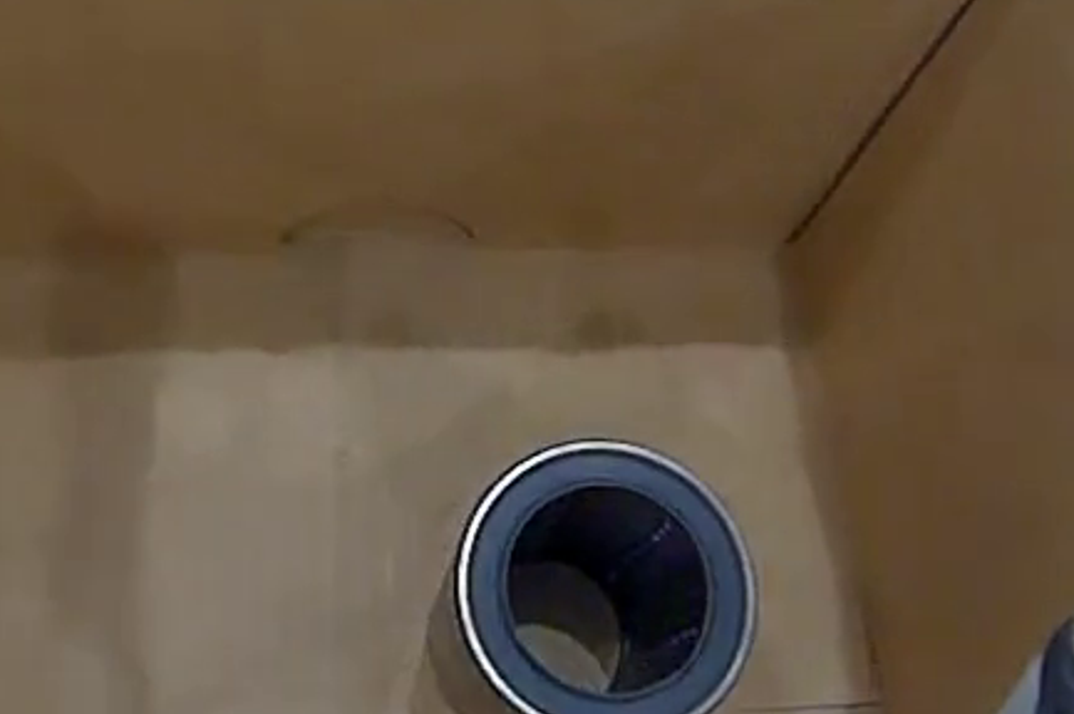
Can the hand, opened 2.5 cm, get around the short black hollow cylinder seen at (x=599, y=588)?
No.

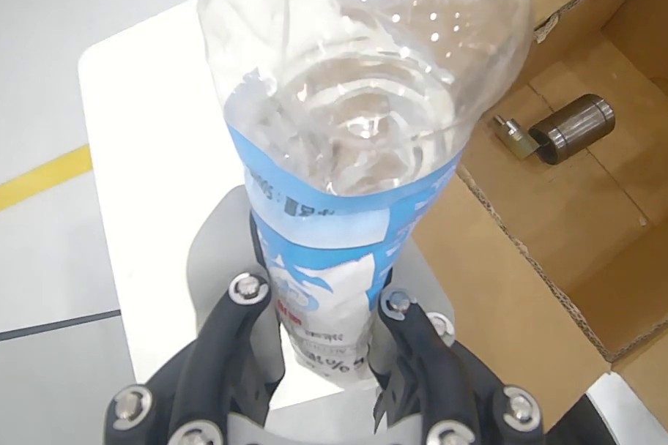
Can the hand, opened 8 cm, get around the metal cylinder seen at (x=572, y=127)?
Yes.

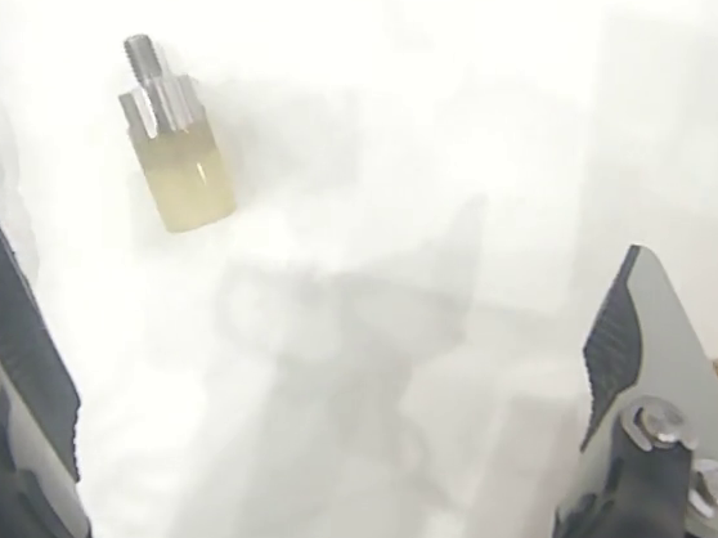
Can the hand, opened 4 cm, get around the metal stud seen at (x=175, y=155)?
Yes.

